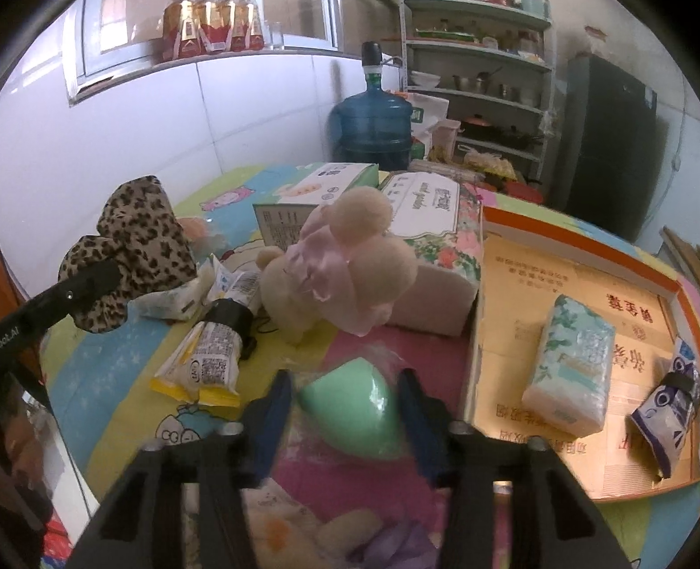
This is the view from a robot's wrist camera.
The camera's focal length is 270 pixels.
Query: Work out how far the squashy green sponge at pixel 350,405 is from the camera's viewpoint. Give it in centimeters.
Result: 9.8 centimeters
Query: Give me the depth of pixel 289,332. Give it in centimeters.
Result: 15.7 centimeters
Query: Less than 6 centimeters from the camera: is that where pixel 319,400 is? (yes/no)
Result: no
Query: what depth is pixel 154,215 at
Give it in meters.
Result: 0.137 meters
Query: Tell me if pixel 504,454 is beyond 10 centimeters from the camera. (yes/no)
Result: no
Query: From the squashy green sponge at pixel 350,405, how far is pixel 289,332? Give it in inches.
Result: 2.8 inches
